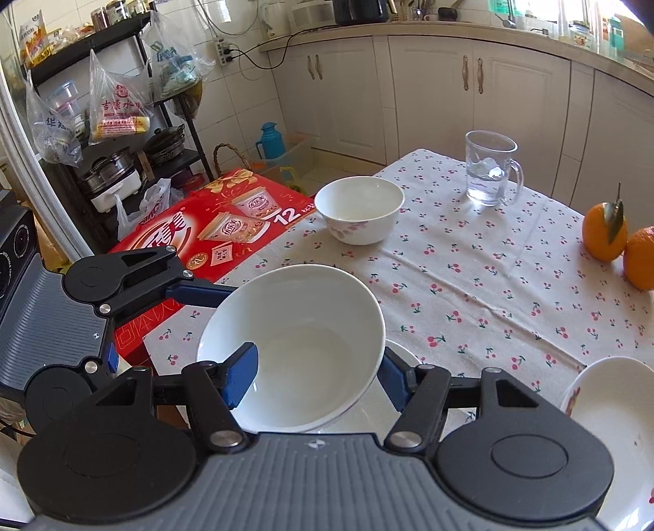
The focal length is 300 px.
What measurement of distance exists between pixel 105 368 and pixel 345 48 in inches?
60.01

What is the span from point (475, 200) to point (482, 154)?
0.086 meters

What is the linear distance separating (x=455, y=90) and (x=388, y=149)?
502mm

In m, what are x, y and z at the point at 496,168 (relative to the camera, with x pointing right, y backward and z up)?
(0.251, -0.351, 0.157)

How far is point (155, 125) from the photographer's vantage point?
1.258 metres

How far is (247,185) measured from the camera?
616 mm

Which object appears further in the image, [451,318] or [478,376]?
[451,318]

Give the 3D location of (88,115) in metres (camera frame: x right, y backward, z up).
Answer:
(-0.949, -0.857, 0.689)

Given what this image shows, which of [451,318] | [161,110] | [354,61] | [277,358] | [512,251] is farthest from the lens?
[161,110]

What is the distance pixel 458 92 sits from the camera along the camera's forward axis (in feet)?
3.005

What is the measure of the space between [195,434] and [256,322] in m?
0.121

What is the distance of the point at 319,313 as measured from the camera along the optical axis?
17.7 centimetres

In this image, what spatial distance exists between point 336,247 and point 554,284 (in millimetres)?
286

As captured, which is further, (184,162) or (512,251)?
(184,162)

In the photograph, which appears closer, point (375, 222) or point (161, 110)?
point (375, 222)

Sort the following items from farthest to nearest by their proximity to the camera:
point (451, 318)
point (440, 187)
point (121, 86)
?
point (121, 86) > point (440, 187) > point (451, 318)

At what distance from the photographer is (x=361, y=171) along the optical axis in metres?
1.613

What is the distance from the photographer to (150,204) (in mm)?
948

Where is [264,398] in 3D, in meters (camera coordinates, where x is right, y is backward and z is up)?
(-0.029, -0.161, -0.066)

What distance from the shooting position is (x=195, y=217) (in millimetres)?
570

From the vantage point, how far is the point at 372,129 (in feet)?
4.464

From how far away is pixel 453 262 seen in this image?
340 millimetres

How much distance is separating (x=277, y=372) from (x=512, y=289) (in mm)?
278
